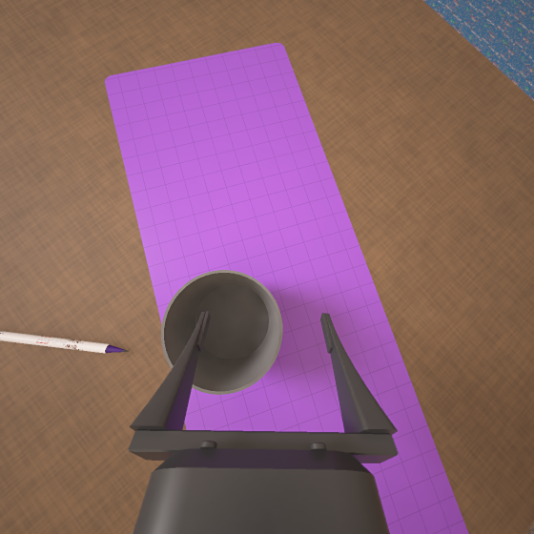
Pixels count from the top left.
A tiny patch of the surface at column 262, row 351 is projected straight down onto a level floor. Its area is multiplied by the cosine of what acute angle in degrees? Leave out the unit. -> 83
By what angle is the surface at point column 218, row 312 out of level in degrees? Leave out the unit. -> 0
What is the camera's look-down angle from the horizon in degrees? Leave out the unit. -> 81
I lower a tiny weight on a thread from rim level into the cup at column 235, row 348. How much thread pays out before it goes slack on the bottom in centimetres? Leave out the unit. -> 6
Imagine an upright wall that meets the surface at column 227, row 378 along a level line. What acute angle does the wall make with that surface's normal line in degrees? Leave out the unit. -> 88
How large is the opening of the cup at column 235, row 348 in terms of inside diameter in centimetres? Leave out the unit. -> 8
